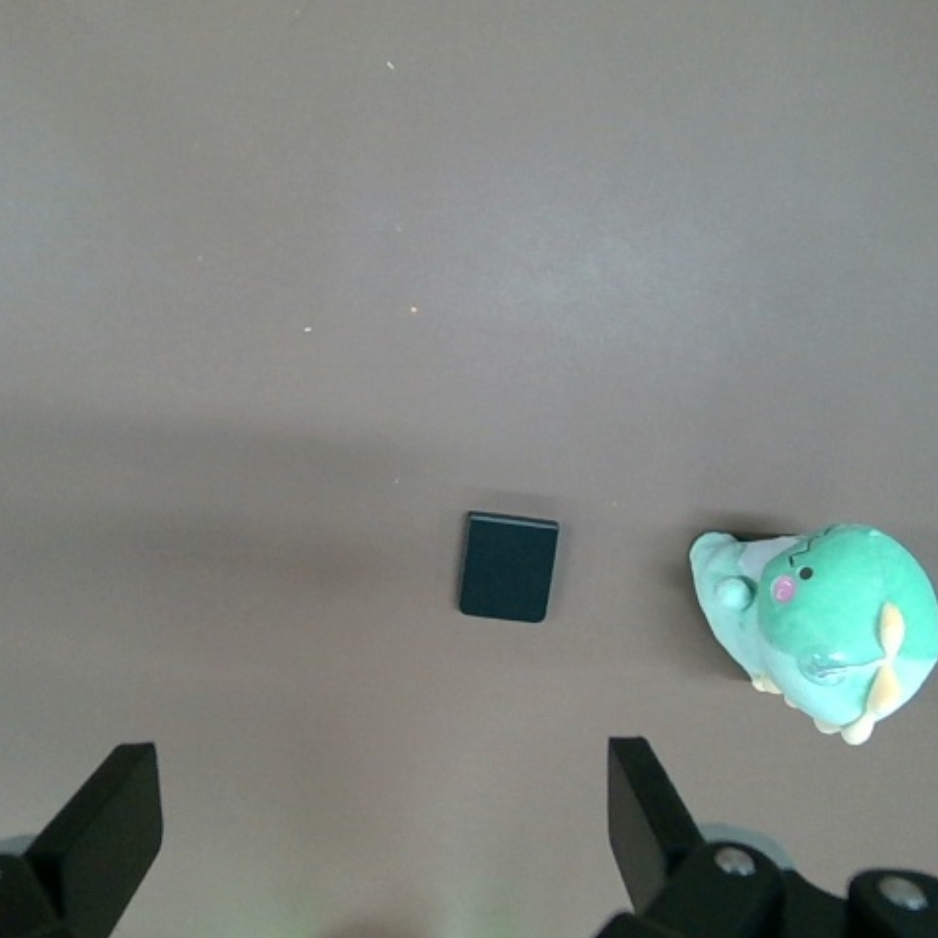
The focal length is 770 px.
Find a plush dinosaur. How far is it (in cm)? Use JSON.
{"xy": [830, 619], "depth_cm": 44.5}
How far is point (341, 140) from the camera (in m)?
0.57
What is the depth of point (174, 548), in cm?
62.4
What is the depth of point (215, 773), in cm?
66.0
